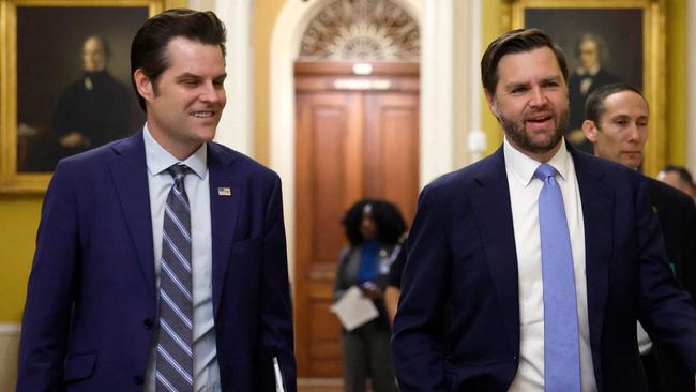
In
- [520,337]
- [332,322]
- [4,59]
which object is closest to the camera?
[520,337]

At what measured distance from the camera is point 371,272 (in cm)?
789

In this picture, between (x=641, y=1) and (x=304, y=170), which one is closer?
(x=641, y=1)

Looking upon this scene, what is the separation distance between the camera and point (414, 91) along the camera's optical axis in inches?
481

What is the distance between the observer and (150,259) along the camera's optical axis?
2.74 meters

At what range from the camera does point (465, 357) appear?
9.17 feet

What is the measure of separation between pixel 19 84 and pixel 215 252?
18.4 ft

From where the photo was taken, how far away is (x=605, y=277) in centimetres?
271

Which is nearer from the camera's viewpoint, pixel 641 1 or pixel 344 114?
pixel 641 1

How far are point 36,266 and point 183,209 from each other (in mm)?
383

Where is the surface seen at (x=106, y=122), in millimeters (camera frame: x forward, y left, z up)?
(7980, 1718, 522)

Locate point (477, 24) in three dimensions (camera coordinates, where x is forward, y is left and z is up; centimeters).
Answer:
(806, -93, 124)

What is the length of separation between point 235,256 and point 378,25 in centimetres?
935

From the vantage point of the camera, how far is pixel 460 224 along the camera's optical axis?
284cm

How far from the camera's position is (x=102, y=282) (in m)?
2.75

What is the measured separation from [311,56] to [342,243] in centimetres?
206

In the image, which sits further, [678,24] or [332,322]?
[332,322]

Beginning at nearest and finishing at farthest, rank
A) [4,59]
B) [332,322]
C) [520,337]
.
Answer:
[520,337]
[4,59]
[332,322]

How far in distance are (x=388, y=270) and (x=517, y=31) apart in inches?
200

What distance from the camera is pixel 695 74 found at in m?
7.79

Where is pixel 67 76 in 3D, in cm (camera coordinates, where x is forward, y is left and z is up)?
(800, 200, 85)

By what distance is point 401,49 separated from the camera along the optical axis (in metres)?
12.0

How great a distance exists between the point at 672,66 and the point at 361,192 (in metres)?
4.97
